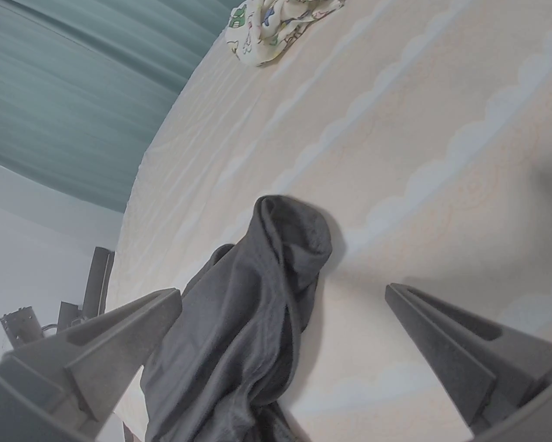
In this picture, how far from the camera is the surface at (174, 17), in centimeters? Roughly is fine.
Close to 94 cm.

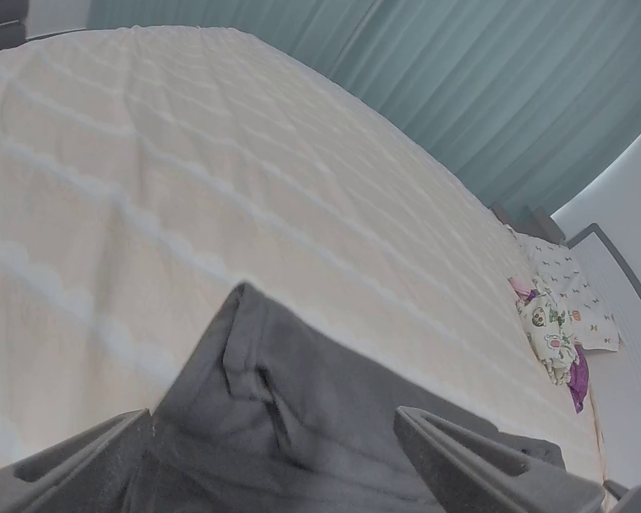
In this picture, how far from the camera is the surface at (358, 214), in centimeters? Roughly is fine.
Close to 34 cm.

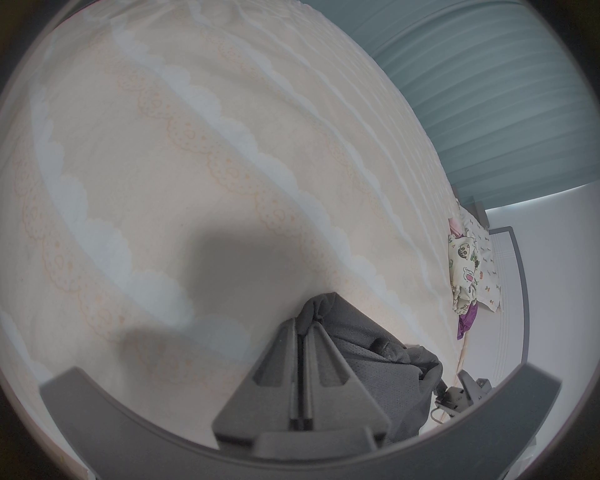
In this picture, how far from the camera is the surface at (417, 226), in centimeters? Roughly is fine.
Close to 19 cm.

